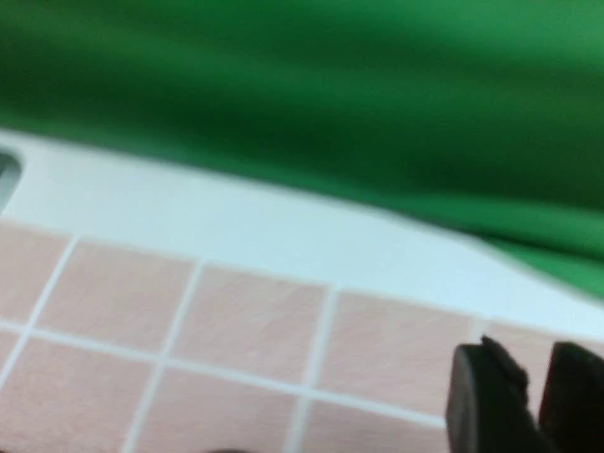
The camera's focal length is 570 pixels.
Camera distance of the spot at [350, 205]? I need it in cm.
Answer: About 19.5cm
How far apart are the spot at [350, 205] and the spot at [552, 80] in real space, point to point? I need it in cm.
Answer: About 7.3cm
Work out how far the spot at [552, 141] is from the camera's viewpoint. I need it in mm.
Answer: About 166mm
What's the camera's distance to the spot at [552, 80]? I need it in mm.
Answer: About 151mm
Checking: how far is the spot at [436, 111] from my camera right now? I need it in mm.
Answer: About 169mm
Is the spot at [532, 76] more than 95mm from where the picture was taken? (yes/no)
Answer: Yes
